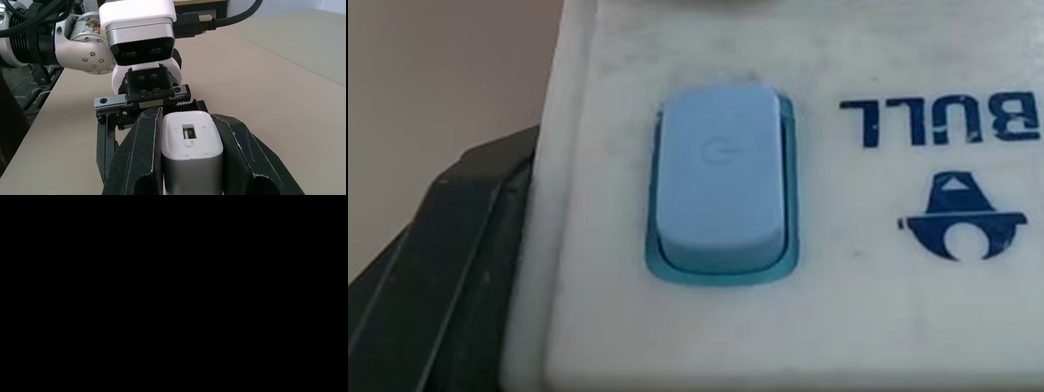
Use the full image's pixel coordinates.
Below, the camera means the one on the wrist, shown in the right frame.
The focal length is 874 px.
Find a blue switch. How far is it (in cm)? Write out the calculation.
Pixel: (723, 182)
Opposite edges: (657, 180), (785, 180)
Size in pixels = 785 - 657 = 128 px
Actual size ≈ 1.1 cm
Distance = focal length · actual size / size in pixels = 874 · 1.1 / 128 = 7.5 cm
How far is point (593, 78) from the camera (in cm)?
8.7
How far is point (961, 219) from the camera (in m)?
0.07
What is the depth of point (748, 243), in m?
0.07
